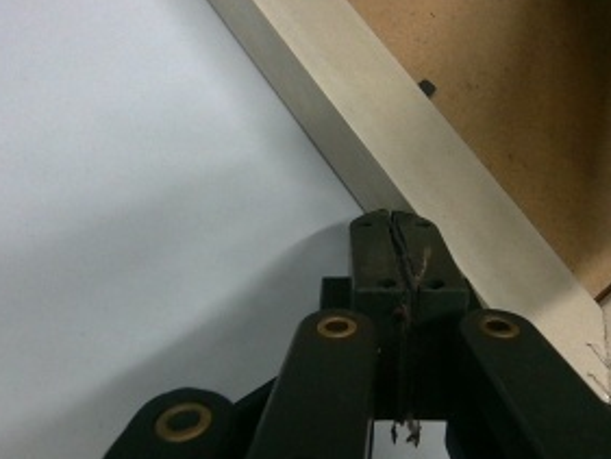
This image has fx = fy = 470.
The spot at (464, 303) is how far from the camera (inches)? About 3.1 inches.
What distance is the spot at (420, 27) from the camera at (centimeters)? About 16.3 centimeters.
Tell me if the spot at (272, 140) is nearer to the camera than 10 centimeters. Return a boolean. False
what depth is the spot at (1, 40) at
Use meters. About 0.135 meters.
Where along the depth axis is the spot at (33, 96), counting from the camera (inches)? About 5.1 inches.
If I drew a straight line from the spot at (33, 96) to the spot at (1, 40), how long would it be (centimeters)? About 2.0 centimeters.
